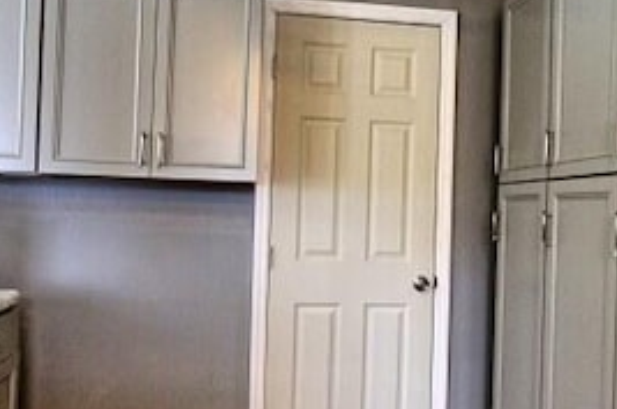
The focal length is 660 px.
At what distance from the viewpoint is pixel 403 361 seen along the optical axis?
286 centimetres

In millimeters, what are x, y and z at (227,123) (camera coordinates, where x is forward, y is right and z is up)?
(2481, -286, 291)

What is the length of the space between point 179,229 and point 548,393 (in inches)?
61.5

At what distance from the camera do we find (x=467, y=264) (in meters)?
2.89

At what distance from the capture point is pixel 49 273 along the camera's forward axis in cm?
271

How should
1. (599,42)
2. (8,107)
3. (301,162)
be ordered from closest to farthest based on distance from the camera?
(599,42)
(8,107)
(301,162)

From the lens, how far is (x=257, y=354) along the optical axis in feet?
9.05

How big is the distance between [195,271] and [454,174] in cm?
118

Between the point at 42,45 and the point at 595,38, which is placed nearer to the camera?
the point at 595,38

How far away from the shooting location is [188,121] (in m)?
2.47

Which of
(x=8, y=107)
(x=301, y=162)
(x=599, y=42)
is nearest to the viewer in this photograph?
(x=599, y=42)

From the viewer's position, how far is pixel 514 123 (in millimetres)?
2616

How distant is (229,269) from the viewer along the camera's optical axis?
2.78m

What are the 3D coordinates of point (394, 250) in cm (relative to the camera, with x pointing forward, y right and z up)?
(287, 38, -21)

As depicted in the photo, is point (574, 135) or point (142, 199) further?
point (142, 199)

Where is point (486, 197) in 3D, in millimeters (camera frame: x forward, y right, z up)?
(2900, 798, 27)

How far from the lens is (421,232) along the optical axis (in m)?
2.87

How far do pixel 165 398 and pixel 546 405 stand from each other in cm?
150

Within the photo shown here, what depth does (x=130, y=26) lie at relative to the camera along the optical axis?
246cm

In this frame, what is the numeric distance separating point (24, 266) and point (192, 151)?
86cm

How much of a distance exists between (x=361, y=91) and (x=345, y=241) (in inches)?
25.6

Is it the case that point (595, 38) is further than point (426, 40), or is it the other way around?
point (426, 40)

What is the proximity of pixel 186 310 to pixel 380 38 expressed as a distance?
142 centimetres
